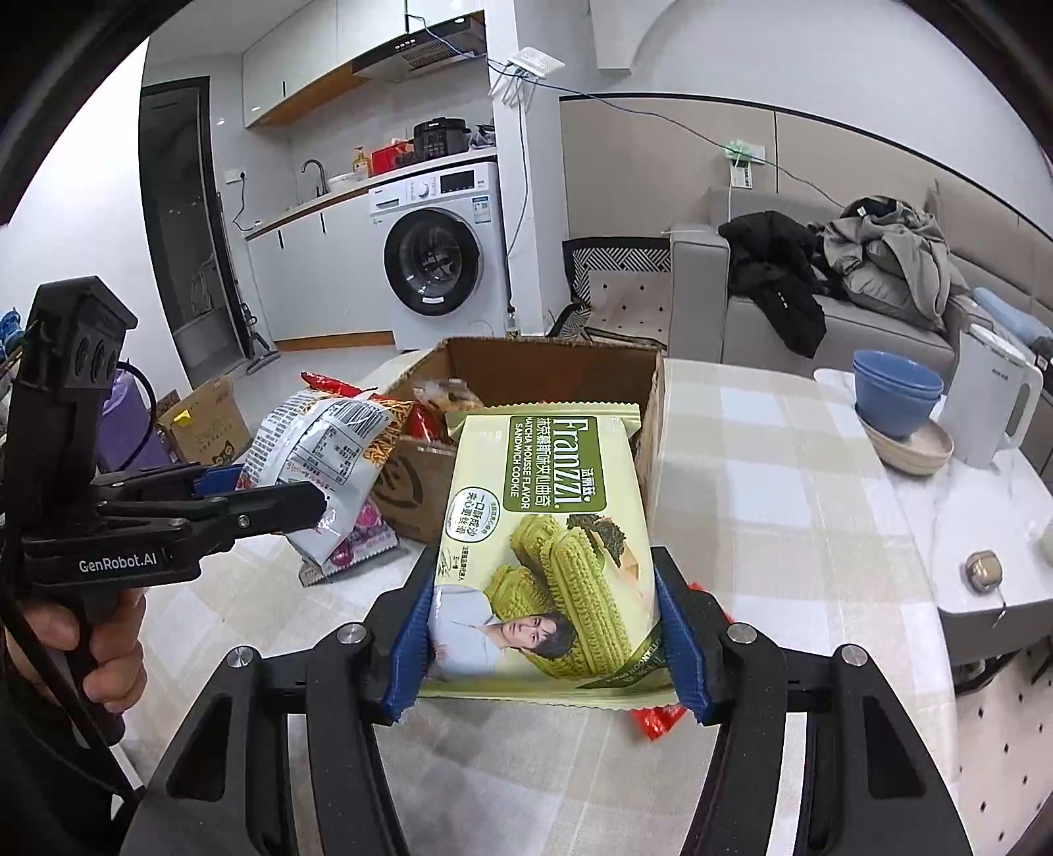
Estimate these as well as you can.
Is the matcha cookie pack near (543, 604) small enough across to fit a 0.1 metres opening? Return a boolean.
True
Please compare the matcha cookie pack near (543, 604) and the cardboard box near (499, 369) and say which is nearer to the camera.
The matcha cookie pack.
